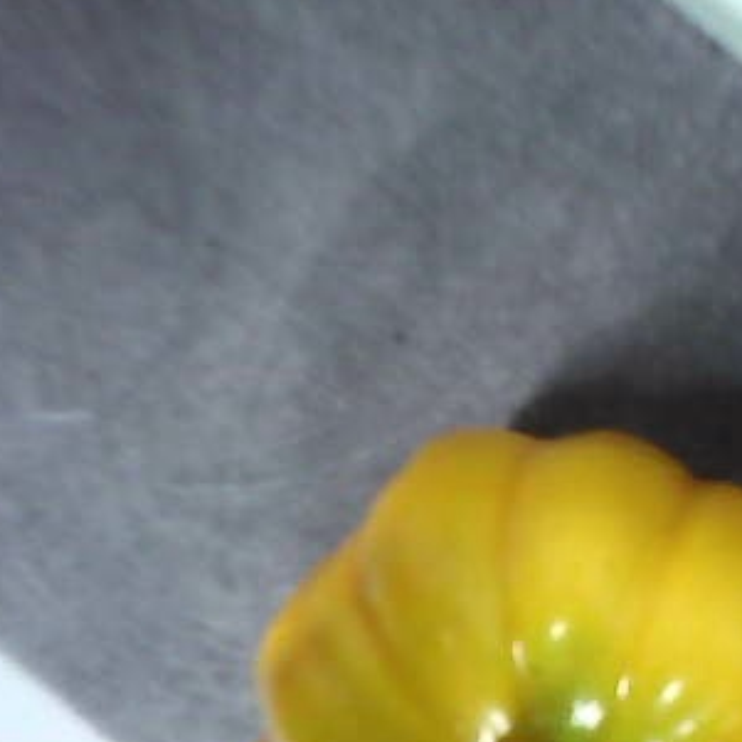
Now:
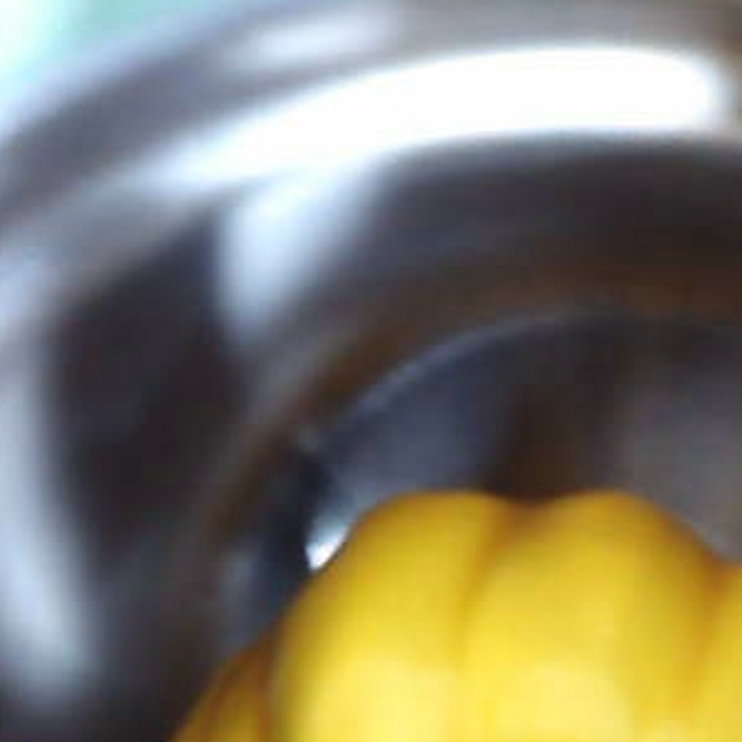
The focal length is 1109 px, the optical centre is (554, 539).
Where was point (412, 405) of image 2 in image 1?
out of view
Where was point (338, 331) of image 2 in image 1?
out of view
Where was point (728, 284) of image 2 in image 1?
out of view
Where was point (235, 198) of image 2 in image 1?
out of view
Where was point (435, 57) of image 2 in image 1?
out of view
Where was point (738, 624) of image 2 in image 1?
moved
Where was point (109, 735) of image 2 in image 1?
out of view
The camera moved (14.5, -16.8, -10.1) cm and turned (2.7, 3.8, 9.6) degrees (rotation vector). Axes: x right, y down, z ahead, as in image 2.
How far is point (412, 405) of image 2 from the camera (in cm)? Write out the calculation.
Match in image 1: out of view, so can't triangulate
Depth ≈ 13.4 cm
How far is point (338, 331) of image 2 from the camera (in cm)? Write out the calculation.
Match in image 1: out of view, so can't triangulate
Depth ≈ 12.7 cm
